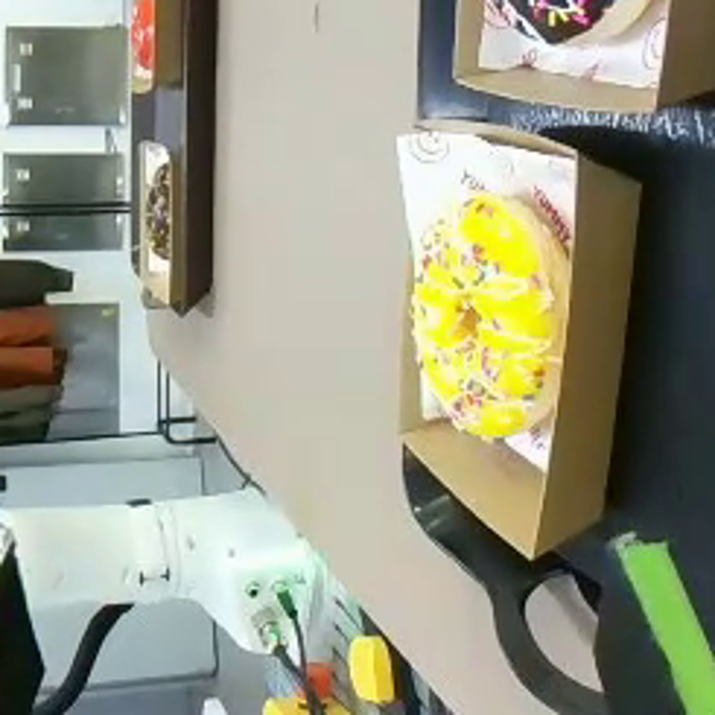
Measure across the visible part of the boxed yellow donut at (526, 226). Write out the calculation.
Physical size: about 15.2 cm
Edge pixels: (518, 132), (518, 550)
Apparent size = 550 - 132 = 418 px
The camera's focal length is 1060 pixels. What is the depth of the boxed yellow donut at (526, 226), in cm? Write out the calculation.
Depth = focal length * physical size / apparent size = 1060 * 15.2 / 418 = 38.5 cm
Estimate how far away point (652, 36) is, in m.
0.30
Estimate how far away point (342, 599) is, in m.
1.04
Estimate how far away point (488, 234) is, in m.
0.39
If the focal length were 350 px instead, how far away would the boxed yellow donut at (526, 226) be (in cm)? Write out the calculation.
Depth = focal length * physical size / apparent size = 350 * 15.2 / 418 = 12.7 cm
